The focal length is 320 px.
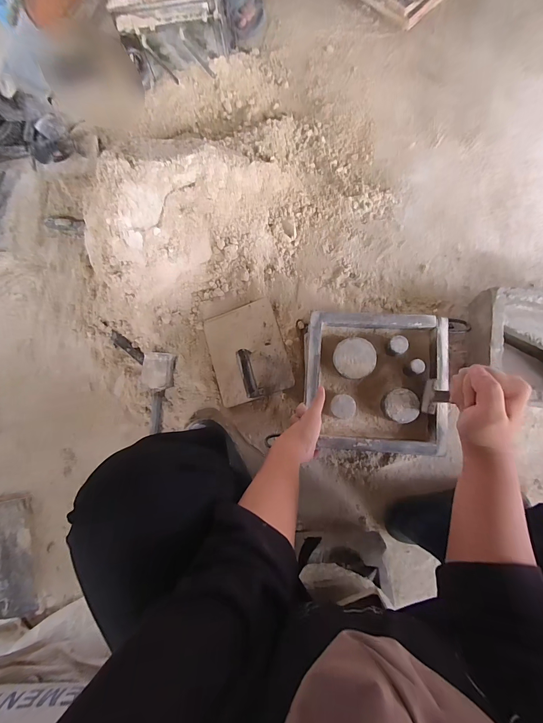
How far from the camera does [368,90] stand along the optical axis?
75.1 cm

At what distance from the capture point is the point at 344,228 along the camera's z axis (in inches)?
28.25

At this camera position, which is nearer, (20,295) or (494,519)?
(494,519)

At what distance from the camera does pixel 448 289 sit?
0.67m

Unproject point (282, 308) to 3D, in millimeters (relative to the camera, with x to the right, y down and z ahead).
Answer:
(25, -115, 685)

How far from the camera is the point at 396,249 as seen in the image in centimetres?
69.4

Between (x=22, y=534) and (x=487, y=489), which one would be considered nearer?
(x=487, y=489)

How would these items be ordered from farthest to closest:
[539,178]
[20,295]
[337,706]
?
1. [20,295]
2. [539,178]
3. [337,706]

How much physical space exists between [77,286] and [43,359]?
19.2cm

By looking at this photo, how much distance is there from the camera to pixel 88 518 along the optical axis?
0.938ft

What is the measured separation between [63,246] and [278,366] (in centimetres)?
62.4

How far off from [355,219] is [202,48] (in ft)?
1.69

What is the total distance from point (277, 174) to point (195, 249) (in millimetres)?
239

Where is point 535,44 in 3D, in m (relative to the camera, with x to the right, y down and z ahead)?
(0.581, -0.699, 0.696)

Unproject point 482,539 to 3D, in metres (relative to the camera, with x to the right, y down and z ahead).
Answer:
(0.202, 0.171, 0.303)

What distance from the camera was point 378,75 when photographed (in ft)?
2.46

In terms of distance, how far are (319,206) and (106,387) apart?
2.098 feet

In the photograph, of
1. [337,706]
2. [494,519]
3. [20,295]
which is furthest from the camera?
[20,295]

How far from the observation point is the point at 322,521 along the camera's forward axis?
2.119 ft

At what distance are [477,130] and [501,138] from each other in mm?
51

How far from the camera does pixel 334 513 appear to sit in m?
0.65

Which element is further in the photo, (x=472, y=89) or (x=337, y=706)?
(x=472, y=89)

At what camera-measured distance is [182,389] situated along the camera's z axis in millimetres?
687
